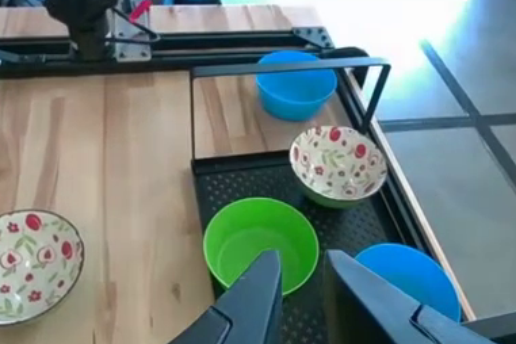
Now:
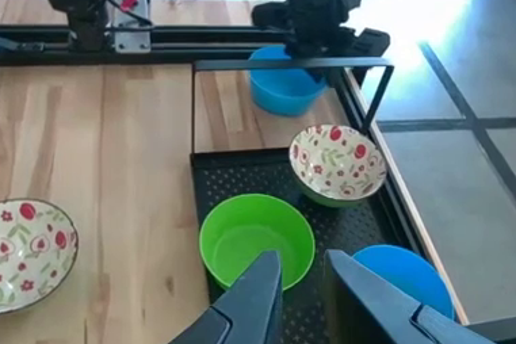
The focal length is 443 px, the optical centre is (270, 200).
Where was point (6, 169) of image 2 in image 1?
[11, 182]
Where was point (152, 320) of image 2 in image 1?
[159, 328]
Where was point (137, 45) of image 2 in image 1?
[138, 53]
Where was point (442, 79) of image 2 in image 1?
[444, 77]
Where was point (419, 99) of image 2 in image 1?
[422, 98]
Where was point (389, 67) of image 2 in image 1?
[386, 66]
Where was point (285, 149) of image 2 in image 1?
[285, 152]
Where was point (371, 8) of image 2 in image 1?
[367, 9]
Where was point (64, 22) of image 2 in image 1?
[65, 33]
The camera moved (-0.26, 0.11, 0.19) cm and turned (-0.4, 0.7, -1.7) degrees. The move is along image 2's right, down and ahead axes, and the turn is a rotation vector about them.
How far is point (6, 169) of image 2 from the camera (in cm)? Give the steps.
Same point in image 1: (11, 182)
Lens distortion: small
Without the rotation = (11, 182) rotated by (0.4, -0.7, 1.7) degrees = (4, 171)
Parallax in x = 4 - 6 = -2 px, too small to triangulate
Depth by eye ≈ 52.2 cm
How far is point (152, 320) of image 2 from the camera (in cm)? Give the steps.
Same point in image 1: (159, 328)
Lens distortion: small
Without the rotation = (159, 328) rotated by (0.4, -0.7, 1.7) degrees = (150, 322)
Parallax in x = 150 - 152 = -2 px, too small to triangulate
Depth by eye ≈ 44.0 cm
